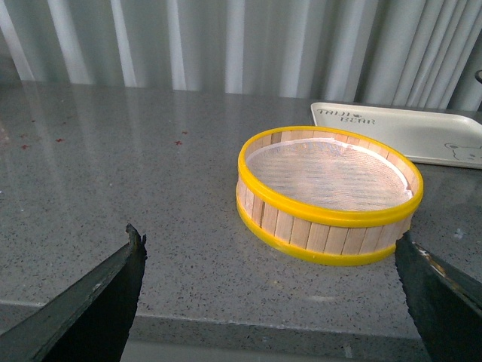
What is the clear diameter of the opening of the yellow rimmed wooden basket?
21.1 centimeters
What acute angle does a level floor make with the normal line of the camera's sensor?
32°
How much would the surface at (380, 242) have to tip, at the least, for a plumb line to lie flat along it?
3°
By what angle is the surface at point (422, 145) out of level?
1°
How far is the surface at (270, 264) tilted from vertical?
90°
